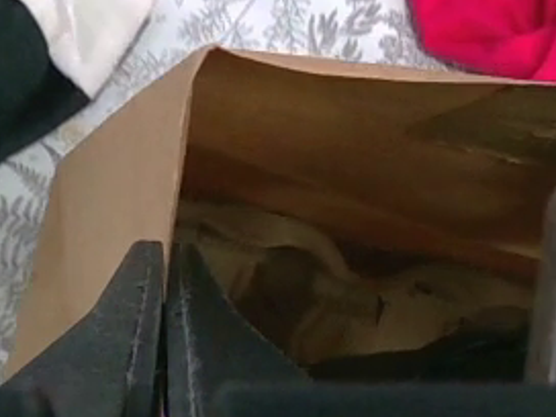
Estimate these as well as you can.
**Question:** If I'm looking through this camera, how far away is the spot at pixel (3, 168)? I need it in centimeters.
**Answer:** 48.3 cm

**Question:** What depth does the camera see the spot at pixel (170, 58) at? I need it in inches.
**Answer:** 19.8 in

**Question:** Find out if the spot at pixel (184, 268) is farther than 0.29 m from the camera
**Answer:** no

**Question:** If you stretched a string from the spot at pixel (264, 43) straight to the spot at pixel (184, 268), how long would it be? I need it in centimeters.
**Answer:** 39.5 cm

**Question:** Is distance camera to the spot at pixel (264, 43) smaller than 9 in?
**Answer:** no

